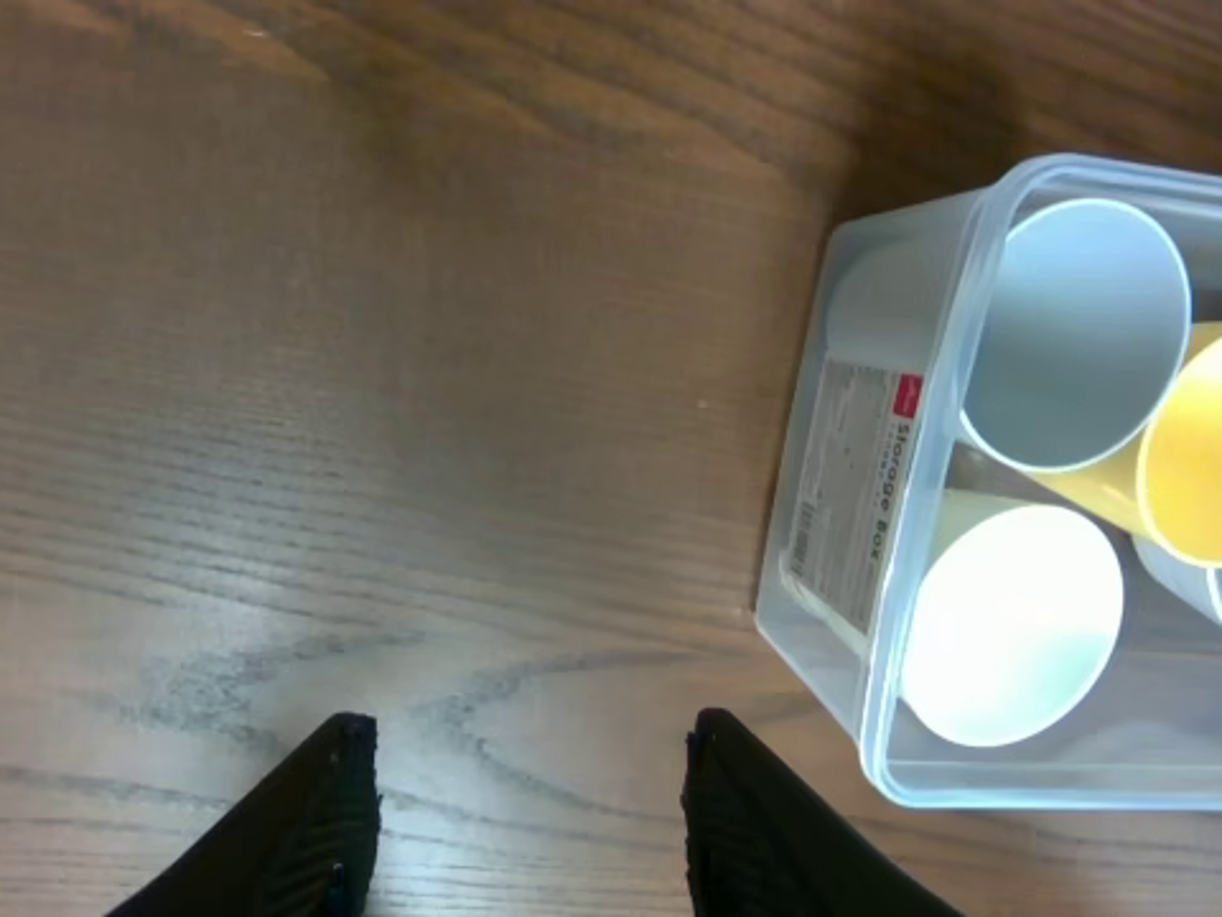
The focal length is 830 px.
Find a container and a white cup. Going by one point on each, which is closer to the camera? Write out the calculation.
Container: at (1187, 734), depth ≈ 39.0 cm
White cup: at (1019, 602), depth ≈ 24.7 cm
Depths: 24.7 < 39.0
Closer to the camera: white cup
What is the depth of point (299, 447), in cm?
28.2
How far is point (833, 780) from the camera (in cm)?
35.6
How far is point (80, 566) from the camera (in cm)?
27.6
